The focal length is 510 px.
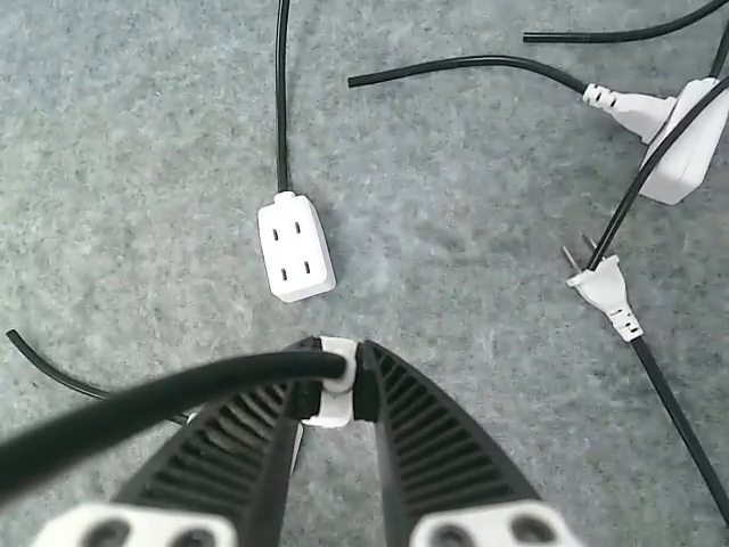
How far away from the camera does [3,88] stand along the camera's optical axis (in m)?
0.331

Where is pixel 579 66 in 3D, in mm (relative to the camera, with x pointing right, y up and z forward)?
(104, 107, 266)

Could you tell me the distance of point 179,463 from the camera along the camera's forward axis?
89 mm

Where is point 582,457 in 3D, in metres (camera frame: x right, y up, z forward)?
(0.094, -0.084, 0.236)

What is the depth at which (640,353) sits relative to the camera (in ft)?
0.773

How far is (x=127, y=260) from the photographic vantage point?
294 millimetres

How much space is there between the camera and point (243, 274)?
28.0 cm

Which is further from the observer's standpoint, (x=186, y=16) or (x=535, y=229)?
(x=186, y=16)

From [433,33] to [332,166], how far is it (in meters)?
0.092

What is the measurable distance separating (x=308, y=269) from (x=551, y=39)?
174 millimetres

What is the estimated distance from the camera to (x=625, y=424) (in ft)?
0.772

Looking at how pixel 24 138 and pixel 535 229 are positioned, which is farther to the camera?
pixel 24 138

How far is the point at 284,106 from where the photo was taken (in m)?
0.289

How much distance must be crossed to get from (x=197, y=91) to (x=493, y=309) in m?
0.211

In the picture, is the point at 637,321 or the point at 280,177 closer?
the point at 637,321

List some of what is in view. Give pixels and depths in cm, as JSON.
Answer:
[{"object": "loose plug", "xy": [599, 285], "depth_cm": 24.0}, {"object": "white double outlet socket", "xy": [296, 245], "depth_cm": 25.5}, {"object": "white socket block", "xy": [684, 148], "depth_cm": 22.7}, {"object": "white two-prong plug", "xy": [330, 405], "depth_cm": 12.8}]

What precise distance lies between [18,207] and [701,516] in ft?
1.309

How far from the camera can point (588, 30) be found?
268 millimetres
